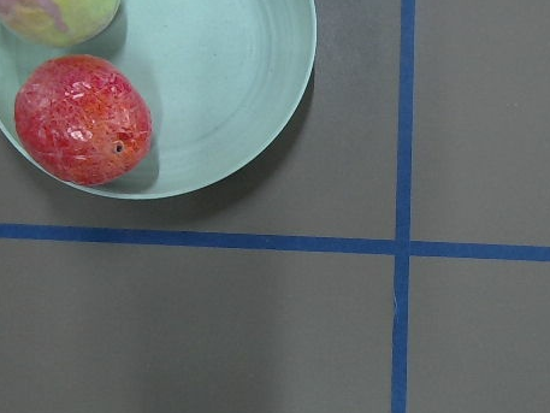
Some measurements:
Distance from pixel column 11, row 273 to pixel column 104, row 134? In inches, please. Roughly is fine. That's roughly 5in.
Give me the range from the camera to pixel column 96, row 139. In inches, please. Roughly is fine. About 13in from the camera.
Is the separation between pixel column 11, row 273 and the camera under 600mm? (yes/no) Yes
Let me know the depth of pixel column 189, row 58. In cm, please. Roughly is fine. It's about 40cm away.
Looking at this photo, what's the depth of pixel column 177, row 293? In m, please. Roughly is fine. It's about 0.39m away.
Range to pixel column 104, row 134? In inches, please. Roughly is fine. That's 13in.
